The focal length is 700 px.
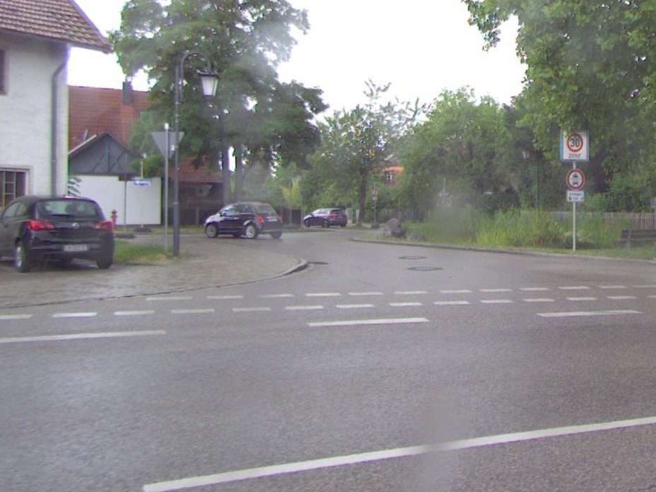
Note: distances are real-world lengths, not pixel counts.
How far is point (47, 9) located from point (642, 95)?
15.0 meters

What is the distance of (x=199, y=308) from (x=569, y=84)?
1138 centimetres

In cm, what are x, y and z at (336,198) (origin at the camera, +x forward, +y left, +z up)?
(6361, -85, 415)

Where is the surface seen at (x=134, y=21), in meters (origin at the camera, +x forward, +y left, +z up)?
(36.96, 9.65, 11.00)

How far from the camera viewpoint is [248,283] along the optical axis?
1137 centimetres

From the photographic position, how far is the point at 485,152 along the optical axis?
55.0 meters

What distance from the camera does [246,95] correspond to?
3510 cm

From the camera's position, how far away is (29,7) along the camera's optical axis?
738 inches

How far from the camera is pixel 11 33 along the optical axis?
1845 centimetres

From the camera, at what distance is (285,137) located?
37.8 m

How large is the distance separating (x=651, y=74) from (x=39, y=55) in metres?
15.1

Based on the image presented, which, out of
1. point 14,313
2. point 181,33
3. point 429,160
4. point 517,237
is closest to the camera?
point 14,313

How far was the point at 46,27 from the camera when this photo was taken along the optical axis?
18308 mm

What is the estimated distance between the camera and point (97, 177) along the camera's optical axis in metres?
41.1

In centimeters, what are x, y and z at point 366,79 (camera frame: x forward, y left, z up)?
(4326, -244, 998)

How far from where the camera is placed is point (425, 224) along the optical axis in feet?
94.1

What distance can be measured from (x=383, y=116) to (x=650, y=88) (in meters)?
30.4

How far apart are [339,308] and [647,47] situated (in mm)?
9916

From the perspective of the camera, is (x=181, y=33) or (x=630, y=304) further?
(x=181, y=33)

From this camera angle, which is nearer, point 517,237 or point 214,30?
point 517,237

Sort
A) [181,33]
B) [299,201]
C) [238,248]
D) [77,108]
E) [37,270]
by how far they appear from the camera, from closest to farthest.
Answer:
1. [37,270]
2. [238,248]
3. [181,33]
4. [77,108]
5. [299,201]

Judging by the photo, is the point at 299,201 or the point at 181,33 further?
the point at 299,201

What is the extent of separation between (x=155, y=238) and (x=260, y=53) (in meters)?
22.0
